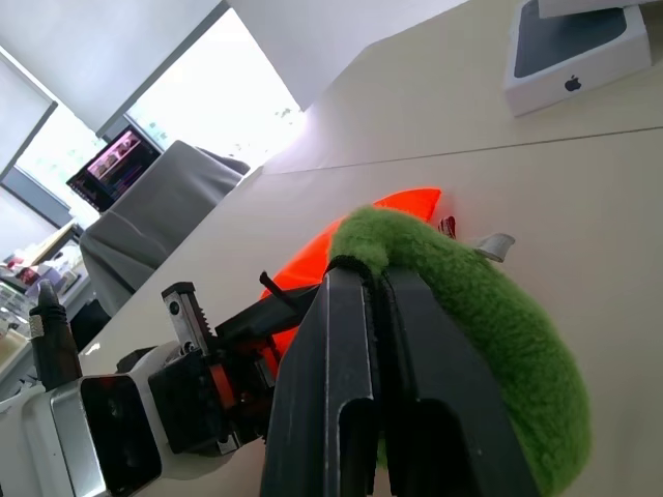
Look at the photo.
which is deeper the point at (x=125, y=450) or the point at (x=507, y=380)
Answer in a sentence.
The point at (x=125, y=450) is further.
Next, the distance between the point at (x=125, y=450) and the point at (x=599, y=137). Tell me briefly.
Looks like 311mm.
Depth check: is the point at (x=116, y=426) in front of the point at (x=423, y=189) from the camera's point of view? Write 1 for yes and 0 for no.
1
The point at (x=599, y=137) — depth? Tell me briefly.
260mm.
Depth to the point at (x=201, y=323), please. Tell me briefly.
Estimated at 180mm.
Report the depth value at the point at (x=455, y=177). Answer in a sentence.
I'd say 331mm.
